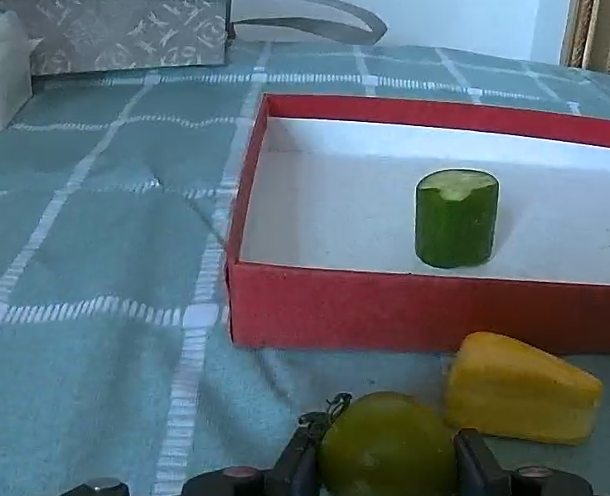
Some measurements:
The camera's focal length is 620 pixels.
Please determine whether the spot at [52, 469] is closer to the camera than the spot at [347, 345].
Yes.

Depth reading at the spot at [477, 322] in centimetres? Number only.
20.3

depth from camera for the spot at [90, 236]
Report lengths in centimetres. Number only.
27.5

